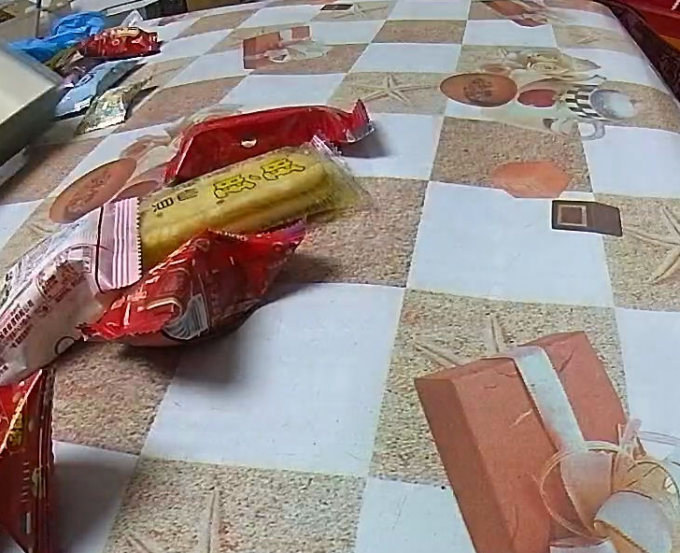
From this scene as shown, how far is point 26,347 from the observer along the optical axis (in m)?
0.158

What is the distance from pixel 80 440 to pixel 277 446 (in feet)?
0.192

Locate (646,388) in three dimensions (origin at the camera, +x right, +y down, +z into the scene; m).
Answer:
(0.079, 0.026, 0.133)

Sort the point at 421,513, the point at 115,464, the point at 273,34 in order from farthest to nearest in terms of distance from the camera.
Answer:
1. the point at 273,34
2. the point at 115,464
3. the point at 421,513

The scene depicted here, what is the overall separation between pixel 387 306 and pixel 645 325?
0.249ft

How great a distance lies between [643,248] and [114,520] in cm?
18.0

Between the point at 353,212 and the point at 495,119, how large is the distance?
4.01 inches

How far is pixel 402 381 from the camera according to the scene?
0.145 m

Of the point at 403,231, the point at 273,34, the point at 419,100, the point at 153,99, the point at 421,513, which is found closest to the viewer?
the point at 421,513

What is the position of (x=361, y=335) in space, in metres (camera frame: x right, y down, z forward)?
(0.006, 0.016, 0.160)

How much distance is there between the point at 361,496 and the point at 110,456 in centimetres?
6.9

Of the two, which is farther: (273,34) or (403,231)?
(273,34)

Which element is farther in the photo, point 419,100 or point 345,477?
point 419,100

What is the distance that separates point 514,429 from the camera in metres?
0.129

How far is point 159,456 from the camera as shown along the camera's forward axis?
5.39 inches

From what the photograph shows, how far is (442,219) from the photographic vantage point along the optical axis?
19.9 centimetres

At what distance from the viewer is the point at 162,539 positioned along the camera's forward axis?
0.390ft

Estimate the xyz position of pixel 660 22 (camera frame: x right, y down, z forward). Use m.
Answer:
(0.679, -0.634, 1.095)

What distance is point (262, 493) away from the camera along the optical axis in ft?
0.410

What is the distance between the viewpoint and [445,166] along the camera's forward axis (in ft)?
0.752

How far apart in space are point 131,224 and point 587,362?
0.148 metres

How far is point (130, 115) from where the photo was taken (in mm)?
330

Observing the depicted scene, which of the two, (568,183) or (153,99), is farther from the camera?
(153,99)
